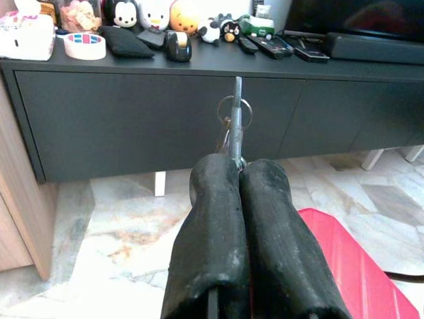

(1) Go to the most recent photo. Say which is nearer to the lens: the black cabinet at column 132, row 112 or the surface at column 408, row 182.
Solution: The black cabinet at column 132, row 112.
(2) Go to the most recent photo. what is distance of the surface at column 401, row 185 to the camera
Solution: About 1367 millimeters.
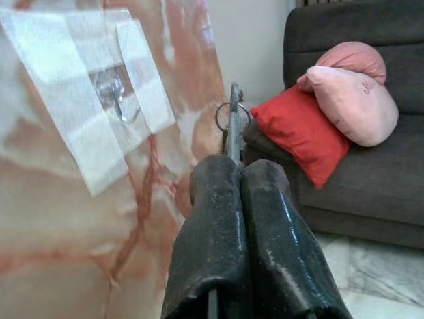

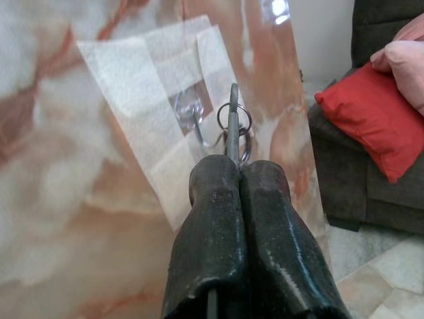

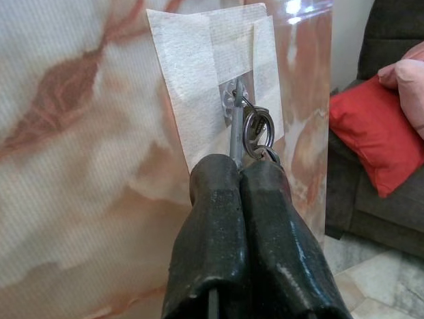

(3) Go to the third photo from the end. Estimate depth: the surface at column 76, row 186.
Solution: About 171 millimeters.
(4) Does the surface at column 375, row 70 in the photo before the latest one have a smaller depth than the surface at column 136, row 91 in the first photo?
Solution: Nope.
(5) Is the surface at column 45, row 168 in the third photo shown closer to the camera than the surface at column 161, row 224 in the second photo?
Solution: Yep.
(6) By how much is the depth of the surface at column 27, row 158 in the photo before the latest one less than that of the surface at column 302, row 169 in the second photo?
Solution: 843 millimeters.
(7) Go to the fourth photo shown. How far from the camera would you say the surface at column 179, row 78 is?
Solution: About 129 millimeters.
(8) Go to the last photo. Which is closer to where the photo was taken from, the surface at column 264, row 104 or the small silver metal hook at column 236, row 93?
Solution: The small silver metal hook at column 236, row 93.
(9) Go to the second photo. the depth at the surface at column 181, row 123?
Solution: About 260 millimeters.
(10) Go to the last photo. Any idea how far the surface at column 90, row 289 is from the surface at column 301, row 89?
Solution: About 204 millimeters.
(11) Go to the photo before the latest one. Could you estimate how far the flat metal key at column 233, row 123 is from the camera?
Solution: About 149 millimeters.
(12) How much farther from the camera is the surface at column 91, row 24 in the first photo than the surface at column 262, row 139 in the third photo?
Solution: 493 millimeters.
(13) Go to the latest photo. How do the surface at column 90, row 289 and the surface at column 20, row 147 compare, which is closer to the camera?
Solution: The surface at column 20, row 147.
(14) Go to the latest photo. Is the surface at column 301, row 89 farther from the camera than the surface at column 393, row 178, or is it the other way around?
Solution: The surface at column 393, row 178.
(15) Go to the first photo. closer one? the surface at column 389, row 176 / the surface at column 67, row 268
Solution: The surface at column 67, row 268.
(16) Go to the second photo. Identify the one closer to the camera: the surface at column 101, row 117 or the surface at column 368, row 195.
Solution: The surface at column 101, row 117.
